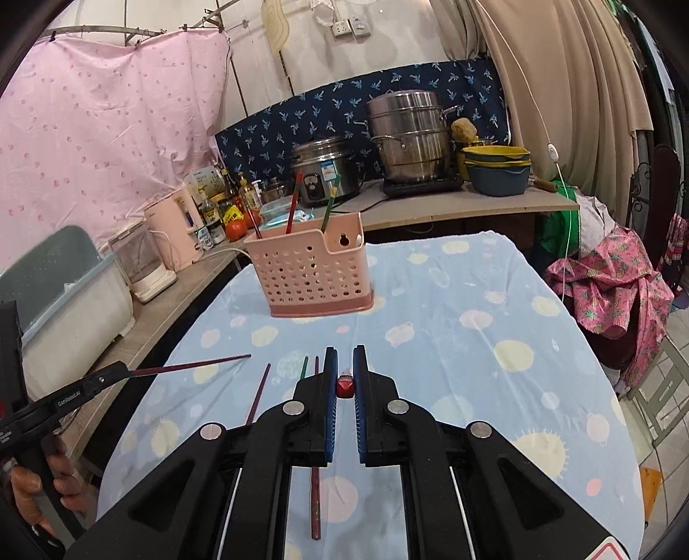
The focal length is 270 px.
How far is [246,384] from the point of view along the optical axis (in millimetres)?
342

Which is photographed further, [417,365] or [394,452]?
[417,365]

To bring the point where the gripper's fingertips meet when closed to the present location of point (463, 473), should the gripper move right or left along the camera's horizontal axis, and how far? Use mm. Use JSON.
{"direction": "right", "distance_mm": 31}

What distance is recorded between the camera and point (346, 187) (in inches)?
39.12

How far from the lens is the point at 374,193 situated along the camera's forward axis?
1012 millimetres

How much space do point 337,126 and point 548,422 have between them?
1.28 metres

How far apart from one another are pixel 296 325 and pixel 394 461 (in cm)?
38.4

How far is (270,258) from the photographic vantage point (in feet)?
1.34

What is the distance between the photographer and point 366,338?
0.37m

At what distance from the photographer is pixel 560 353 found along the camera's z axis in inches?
9.83

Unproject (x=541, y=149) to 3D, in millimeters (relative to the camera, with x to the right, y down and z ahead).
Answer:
(850, -610, 809)

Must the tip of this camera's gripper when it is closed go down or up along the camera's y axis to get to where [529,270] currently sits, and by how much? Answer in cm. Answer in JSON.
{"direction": "up", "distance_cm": 7.2}

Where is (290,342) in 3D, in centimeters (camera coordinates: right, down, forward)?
(-8.6, 8.1, 39.9)

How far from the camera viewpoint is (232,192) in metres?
1.15

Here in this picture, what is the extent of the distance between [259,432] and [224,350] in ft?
1.31

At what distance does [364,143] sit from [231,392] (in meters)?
1.17

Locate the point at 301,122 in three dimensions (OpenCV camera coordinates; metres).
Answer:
(-0.214, -0.791, 1.079)

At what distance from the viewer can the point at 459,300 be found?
0.39 meters

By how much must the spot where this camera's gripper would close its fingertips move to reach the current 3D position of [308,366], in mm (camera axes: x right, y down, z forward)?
(-52, 68, 219)

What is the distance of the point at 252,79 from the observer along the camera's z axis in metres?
1.04

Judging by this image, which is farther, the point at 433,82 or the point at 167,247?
the point at 433,82

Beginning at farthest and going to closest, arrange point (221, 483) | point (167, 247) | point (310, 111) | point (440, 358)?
point (310, 111), point (167, 247), point (440, 358), point (221, 483)

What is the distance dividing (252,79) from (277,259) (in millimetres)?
1321

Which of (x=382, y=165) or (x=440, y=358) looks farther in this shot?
(x=382, y=165)

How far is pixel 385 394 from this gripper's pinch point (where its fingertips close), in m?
0.05

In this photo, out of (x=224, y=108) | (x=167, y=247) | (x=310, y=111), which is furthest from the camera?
(x=224, y=108)
